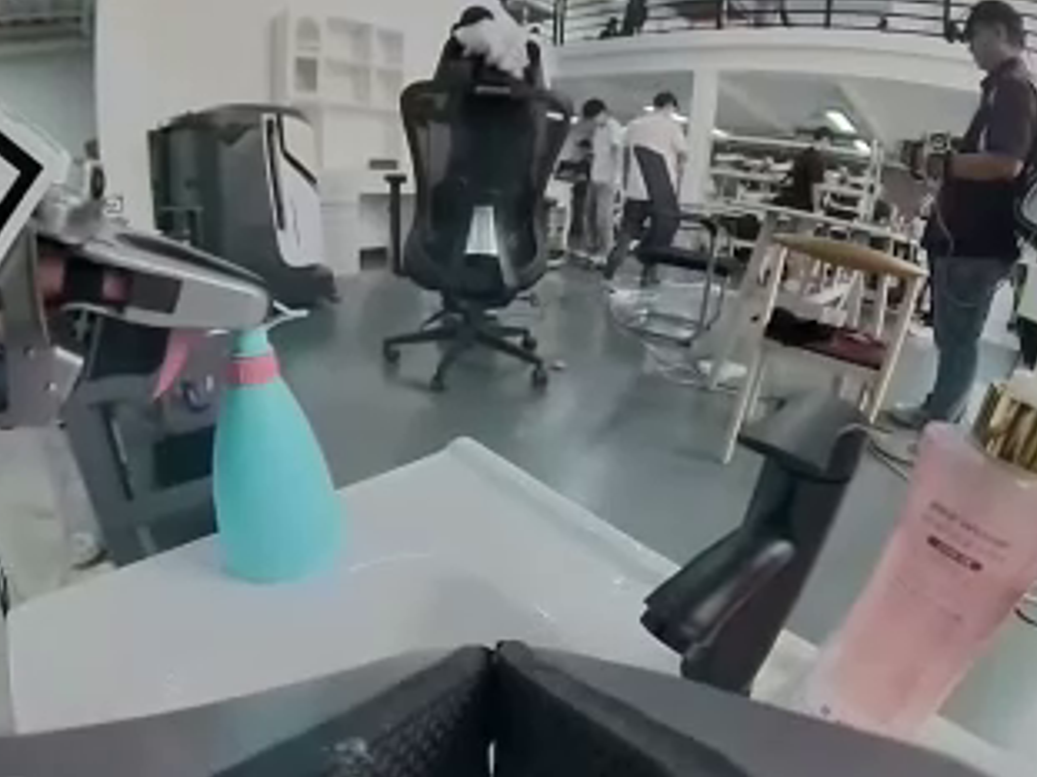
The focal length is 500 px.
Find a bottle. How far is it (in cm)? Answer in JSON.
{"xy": [275, 505], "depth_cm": 31.1}
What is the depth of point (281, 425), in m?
0.309
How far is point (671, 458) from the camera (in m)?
1.522
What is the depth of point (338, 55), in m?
3.256
